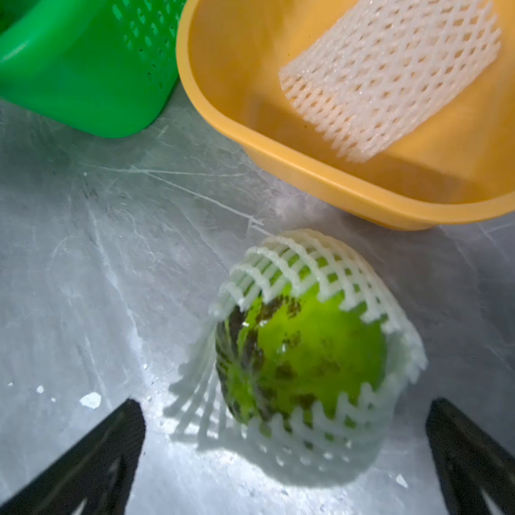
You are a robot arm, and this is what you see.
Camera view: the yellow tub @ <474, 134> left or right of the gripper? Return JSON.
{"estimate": "right"}
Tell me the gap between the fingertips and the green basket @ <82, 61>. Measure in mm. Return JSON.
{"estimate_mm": 163}
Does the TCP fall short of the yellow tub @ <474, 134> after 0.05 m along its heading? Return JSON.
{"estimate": true}
